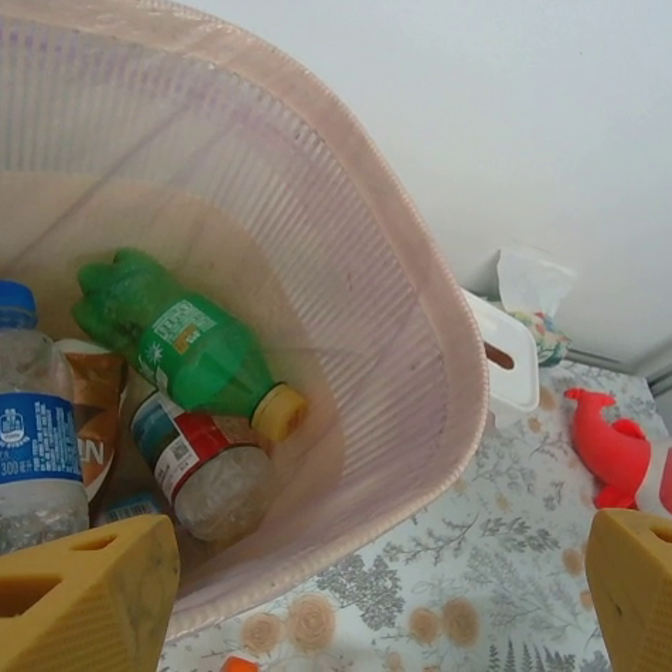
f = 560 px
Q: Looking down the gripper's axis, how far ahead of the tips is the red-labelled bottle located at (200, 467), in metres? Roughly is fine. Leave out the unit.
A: 0.19
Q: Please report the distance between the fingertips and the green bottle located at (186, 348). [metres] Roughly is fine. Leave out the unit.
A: 0.24
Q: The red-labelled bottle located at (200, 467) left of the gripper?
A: Yes.
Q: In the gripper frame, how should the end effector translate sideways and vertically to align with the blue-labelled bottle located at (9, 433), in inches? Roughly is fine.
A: 6 to the left, 3 down
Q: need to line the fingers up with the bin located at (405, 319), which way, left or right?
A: right
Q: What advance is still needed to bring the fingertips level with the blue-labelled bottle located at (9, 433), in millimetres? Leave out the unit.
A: 128
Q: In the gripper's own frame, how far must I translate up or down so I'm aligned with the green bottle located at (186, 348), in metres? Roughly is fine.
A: 0.07 down
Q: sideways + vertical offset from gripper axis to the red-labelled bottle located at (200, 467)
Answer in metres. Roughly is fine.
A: 0.10 to the left, 0.14 down
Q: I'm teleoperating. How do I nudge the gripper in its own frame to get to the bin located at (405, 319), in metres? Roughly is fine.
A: 0.01 to the right, 0.04 down, 0.17 forward
